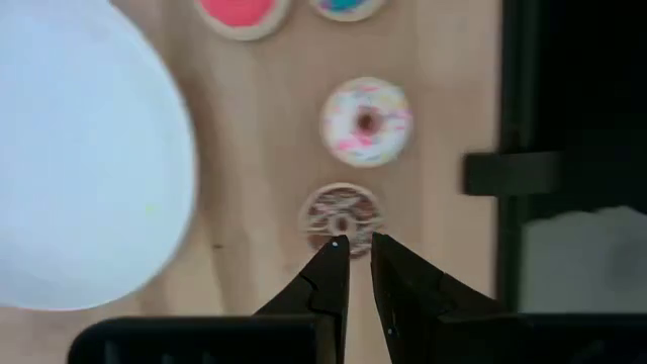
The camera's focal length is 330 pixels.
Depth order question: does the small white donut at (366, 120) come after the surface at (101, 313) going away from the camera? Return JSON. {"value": false}
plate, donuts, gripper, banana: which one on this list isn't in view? banana
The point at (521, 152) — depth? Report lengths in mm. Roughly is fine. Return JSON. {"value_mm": 194}
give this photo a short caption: gripper above small toy donuts
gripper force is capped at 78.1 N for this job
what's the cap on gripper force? 78.1 N
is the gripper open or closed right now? slightly open
